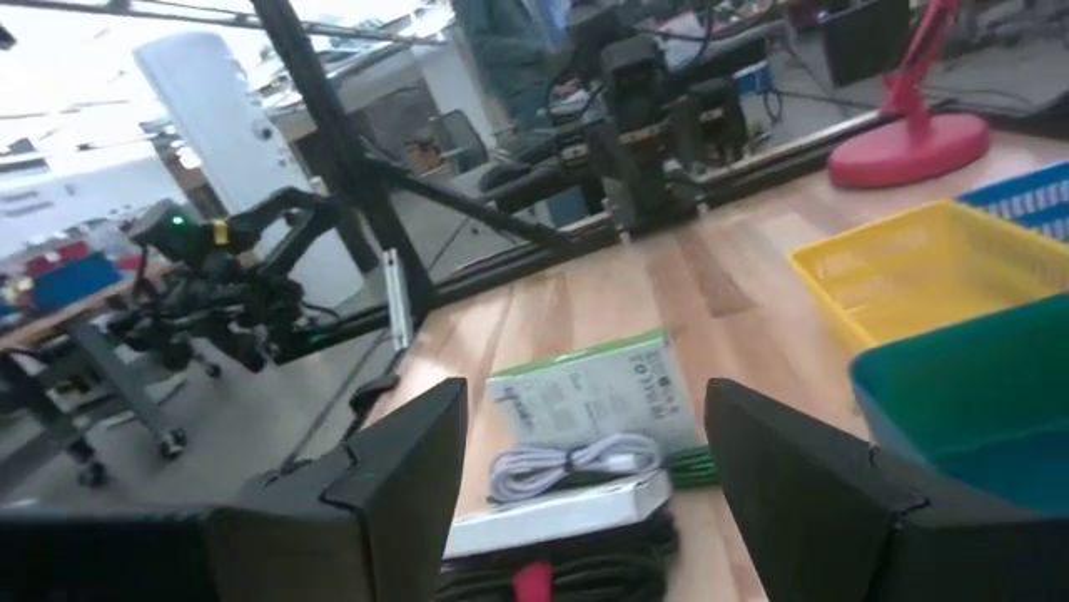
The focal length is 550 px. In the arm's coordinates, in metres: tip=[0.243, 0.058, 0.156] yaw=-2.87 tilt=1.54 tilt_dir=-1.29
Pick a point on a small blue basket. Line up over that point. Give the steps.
Small blue basket: at (1026, 199)
Spot straight below the gripper: below the picture
Offset right in the picture: about 0.298 m
Offset up in the picture: about 0.272 m
Picture right, in the arm's axes = (cos(yaw), sin(yaw)) = (cos(-2.87), sin(-2.87)) = (-0.963, -0.268)
Picture up, in the arm's axes = (-sin(yaw), cos(yaw)) = (0.268, -0.963)
Move = offset right * picture right + offset up * picture up = 0.298 * (-0.963, -0.268) + 0.272 * (0.268, -0.963) = (-0.214, -0.342) m
Target = tip + move = (0.243, 0.058) + (-0.214, -0.342) = (0.029, -0.284) m
Distance to move = sqrt((-0.214)^2 + (-0.342)^2) = 0.403 m
Lined up already (within 0.02 m)? 0.403 >= 0.02, so no
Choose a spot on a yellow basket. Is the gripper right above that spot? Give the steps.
Yellow basket: at (941, 265)
Spot straight below the gripper: below the picture
Offset right in the picture: about 0.237 m
Offset up in the picture: about 0.267 m
Picture right, in the arm's axes = (cos(yaw), sin(yaw)) = (cos(-2.87), sin(-2.87)) = (-0.963, -0.268)
Picture up, in the arm's axes = (-sin(yaw), cos(yaw)) = (0.268, -0.963)
Move = offset right * picture right + offset up * picture up = 0.237 * (-0.963, -0.268) + 0.267 * (0.268, -0.963) = (-0.157, -0.321) m
Target = tip + move = (0.243, 0.058) + (-0.157, -0.321) = (0.086, -0.263) m
Distance to move = sqrt((-0.157)^2 + (-0.321)^2) = 0.357 m
Lined up (within 0.02 m)? 0.357 >= 0.02, so no
